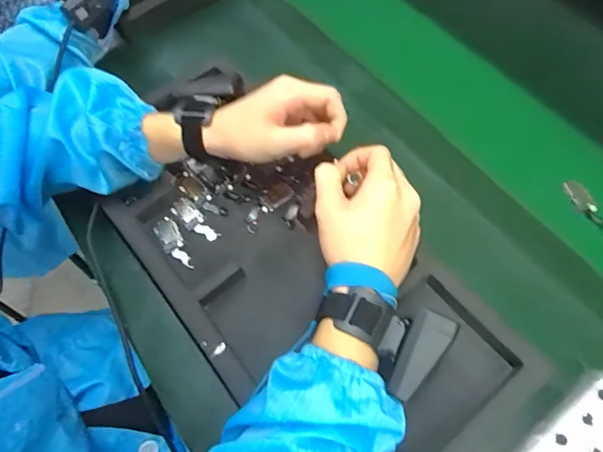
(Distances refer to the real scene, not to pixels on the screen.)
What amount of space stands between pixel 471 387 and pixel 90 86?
1.428 feet

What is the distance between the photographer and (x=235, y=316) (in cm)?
40.4

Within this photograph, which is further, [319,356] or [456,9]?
[456,9]

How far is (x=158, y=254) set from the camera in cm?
44.3

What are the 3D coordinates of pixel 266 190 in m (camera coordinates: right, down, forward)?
(-0.037, -0.038, 0.479)

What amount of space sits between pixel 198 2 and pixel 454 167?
1.334ft

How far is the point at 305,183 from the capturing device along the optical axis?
1.564ft

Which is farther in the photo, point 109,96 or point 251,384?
point 109,96

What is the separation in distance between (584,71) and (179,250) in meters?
0.623

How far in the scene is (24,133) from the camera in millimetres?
421

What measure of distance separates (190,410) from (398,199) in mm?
262

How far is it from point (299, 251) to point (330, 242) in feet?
0.280

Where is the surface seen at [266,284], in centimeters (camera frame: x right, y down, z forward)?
(-3.3, 5.5, 42.1)

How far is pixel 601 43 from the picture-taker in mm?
647

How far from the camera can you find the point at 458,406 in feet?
1.204

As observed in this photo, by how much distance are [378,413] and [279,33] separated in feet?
1.621

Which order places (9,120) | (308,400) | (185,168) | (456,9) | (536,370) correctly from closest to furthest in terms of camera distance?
(308,400) < (536,370) < (9,120) < (185,168) < (456,9)

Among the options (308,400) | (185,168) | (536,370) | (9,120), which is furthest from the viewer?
(185,168)

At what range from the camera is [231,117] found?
42.1cm

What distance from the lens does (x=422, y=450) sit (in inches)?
13.95

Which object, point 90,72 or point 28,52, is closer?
point 90,72

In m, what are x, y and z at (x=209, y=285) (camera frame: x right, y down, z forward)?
(-0.087, 0.056, 0.421)

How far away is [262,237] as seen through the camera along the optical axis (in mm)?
454
